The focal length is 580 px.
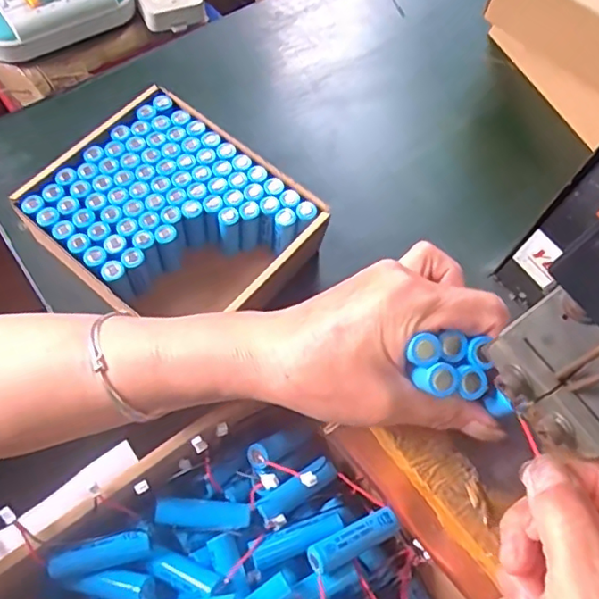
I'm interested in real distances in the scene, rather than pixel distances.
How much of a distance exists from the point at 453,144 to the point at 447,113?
3.2 centimetres

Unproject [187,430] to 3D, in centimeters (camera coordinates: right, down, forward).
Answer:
(-5.8, 6.7, 30.1)

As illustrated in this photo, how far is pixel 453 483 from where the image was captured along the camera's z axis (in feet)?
0.90

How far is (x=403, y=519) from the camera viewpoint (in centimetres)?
29.5

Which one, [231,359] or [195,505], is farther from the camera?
[195,505]

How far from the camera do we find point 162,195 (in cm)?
38.0

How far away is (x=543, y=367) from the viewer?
21.0 centimetres

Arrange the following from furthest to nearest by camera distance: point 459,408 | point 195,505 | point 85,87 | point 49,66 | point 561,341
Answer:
1. point 49,66
2. point 85,87
3. point 195,505
4. point 459,408
5. point 561,341

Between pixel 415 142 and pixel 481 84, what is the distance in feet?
0.30

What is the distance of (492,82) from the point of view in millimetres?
512

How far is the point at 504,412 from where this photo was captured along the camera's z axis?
0.854ft

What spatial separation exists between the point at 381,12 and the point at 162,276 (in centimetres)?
33.0

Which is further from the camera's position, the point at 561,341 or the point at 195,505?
the point at 195,505

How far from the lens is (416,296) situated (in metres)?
0.24

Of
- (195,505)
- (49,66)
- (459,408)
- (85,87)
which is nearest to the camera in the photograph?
(459,408)

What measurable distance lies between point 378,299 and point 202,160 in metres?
0.20

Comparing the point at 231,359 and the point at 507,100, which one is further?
the point at 507,100

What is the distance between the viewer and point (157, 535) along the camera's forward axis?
1.016 ft

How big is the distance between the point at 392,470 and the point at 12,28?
700 mm

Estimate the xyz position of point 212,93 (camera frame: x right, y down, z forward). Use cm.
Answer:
(-8.0, -18.8, 51.2)

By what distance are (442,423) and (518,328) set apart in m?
0.07

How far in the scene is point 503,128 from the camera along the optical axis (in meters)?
0.49

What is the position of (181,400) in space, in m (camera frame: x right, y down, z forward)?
(-0.057, 0.048, 0.281)
